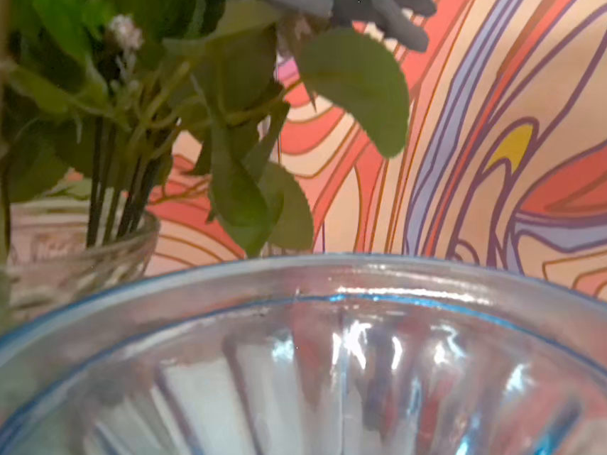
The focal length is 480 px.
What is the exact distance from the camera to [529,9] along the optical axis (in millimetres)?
326

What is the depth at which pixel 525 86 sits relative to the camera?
1.085 feet

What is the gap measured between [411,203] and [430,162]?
3.9 cm

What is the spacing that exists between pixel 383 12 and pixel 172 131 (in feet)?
0.242

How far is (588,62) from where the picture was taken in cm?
29.7

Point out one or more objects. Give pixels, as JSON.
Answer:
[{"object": "empty blue-to-purple vase", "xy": [346, 396]}]

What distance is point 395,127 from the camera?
6.30 inches

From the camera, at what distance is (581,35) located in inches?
11.77

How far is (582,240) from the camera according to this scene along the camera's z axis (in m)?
0.302

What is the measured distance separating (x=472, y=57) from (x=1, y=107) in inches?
12.62

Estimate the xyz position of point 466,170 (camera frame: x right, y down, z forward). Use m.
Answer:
(0.128, -0.040, 0.373)

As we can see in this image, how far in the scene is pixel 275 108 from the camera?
17.8cm

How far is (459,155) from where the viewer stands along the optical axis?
1.242 feet

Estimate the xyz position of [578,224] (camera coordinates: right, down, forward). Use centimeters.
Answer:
(18.1, -0.1, 30.4)
